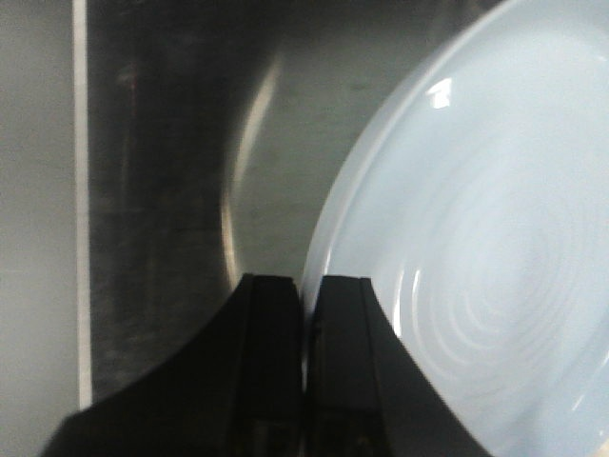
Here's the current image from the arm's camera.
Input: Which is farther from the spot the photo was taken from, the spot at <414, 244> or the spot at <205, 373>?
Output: The spot at <414, 244> is more distant.
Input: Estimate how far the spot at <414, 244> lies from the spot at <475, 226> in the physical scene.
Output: Approximately 2.3 centimeters.
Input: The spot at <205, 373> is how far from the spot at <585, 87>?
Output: 13.7 centimeters
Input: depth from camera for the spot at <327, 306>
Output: It's about 9.3 centimeters away.
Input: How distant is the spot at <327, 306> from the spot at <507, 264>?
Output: Somewhere around 8.6 centimeters.
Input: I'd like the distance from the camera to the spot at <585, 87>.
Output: It's about 14.1 centimeters away.
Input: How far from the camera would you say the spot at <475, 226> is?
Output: Maybe 14.6 centimeters.
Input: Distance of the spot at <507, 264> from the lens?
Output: I'd estimate 15.2 centimeters.
